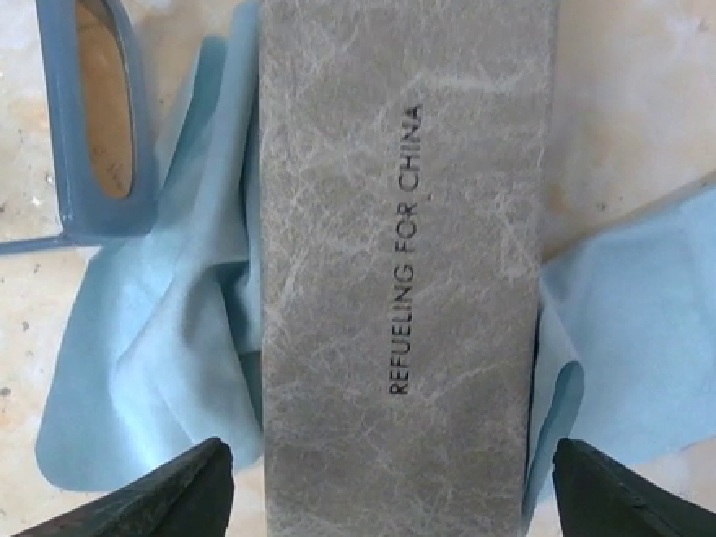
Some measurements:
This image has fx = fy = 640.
Is the gripper pointing at the grey textured case at (404, 100) tightly enough, meaning within 4 cm? (yes/no) -> no
